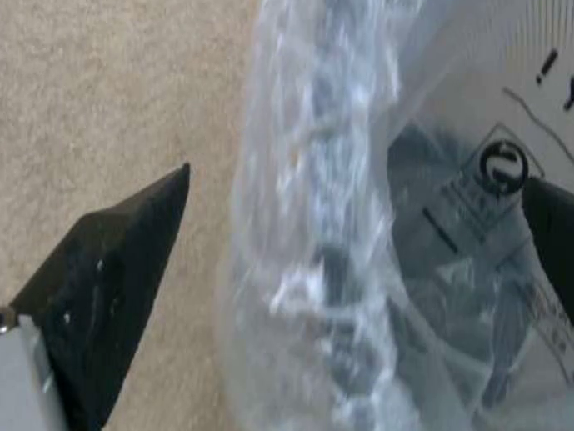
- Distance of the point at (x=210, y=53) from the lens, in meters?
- 0.359 meters.
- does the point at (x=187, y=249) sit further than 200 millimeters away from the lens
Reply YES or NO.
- YES
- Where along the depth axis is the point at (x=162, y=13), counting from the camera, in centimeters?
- Looks like 36.2 centimeters.
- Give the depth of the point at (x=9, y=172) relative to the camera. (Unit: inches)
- Depth: 13.4 inches.
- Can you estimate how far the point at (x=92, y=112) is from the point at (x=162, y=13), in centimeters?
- Close to 8.7 centimeters.
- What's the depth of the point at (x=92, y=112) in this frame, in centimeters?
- The camera is 34.9 centimeters from the point at (x=92, y=112).
